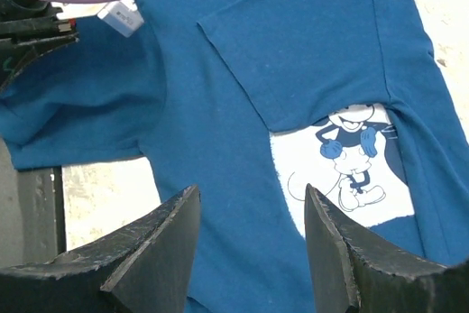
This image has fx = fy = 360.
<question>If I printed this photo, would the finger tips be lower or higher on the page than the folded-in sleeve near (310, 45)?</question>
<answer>lower</answer>
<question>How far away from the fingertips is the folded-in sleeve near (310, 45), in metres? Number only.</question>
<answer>0.281</answer>
